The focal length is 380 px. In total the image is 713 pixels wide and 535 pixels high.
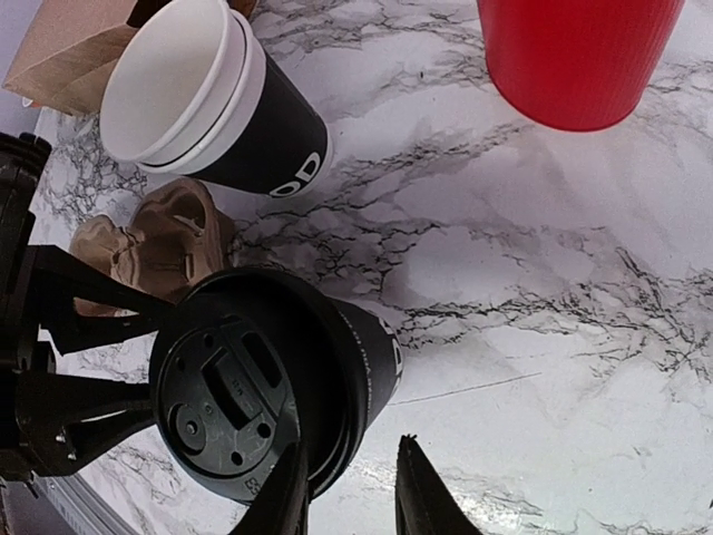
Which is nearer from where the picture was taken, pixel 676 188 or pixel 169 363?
pixel 169 363

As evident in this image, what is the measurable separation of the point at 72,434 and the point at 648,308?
0.968 feet

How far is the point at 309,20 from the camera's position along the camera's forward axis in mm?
271

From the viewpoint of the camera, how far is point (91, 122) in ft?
1.292

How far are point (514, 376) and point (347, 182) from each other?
6.04 inches

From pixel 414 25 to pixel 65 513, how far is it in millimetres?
706

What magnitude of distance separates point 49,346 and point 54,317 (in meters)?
0.018

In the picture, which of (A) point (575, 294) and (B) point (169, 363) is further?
(A) point (575, 294)

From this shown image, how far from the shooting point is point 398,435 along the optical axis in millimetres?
210

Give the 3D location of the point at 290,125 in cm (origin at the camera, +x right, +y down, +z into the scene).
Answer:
(-2.9, -7.1, 18.7)

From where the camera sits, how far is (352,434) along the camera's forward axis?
0.360ft

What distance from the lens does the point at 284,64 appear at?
274 millimetres

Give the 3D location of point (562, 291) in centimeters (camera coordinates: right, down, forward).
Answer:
(11.5, 1.5, 18.4)

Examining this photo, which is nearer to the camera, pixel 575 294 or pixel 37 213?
pixel 575 294

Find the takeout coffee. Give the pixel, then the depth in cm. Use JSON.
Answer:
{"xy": [269, 390], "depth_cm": 10.6}

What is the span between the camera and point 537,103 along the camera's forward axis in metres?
0.180

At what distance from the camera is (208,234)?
0.220 meters

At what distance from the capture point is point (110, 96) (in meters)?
0.156
